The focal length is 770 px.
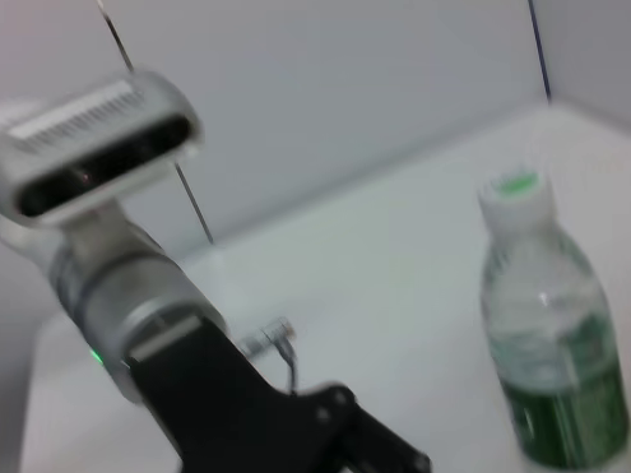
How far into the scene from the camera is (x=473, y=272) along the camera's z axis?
0.595m

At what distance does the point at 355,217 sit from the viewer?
0.725 m

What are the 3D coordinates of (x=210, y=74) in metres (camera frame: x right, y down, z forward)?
(-0.103, -0.160, 0.762)

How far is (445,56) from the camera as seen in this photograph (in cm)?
81.0

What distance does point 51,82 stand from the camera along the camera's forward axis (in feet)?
2.394

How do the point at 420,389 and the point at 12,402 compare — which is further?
the point at 12,402

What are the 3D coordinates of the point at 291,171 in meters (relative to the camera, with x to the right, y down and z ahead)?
(-0.026, -0.070, 0.825)

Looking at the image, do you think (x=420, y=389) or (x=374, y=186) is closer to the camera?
(x=420, y=389)

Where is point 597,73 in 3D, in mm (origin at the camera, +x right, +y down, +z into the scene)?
(269, -156, 742)

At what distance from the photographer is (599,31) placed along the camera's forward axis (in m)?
0.706

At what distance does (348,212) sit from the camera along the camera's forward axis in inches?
29.05

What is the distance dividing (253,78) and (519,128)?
0.269m

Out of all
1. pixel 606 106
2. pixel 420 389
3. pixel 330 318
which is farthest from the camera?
pixel 606 106

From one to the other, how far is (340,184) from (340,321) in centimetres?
23.2

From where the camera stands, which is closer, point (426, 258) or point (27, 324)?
point (426, 258)

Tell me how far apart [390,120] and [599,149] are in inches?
9.01

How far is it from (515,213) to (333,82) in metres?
0.489

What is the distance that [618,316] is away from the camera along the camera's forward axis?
0.505 meters

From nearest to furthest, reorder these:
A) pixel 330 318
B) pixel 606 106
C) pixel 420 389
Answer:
pixel 420 389 → pixel 330 318 → pixel 606 106

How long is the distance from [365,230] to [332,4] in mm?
231

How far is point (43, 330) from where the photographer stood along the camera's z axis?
743 mm

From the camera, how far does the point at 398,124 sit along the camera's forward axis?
2.726 feet

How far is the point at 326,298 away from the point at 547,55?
386 mm
